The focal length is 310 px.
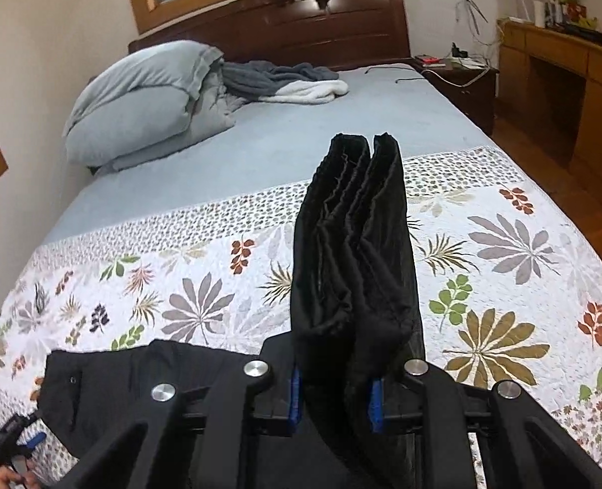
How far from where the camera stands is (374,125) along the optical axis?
3.108 ft

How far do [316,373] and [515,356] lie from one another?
371 millimetres

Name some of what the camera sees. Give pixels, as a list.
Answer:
- pants (354, 250)

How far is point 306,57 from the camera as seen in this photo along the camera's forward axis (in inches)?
62.98

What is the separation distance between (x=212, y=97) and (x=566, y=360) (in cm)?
146.7

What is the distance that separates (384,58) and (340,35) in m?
0.309

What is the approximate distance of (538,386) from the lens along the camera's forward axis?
270mm

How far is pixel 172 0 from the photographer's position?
142.1 cm

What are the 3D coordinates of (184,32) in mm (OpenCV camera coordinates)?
(-801, -1342, 1524)

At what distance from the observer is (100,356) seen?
457 mm

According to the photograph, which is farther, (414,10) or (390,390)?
(414,10)

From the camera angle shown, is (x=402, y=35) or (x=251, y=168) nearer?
(x=251, y=168)

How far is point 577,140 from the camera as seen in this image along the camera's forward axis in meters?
1.079

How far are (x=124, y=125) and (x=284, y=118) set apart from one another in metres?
0.693

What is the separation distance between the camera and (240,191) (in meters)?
0.842

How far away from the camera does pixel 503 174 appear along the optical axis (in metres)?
0.599

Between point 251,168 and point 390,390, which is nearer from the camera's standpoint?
point 390,390

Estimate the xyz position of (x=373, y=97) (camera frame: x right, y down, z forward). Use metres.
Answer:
(0.292, -0.613, 1.148)
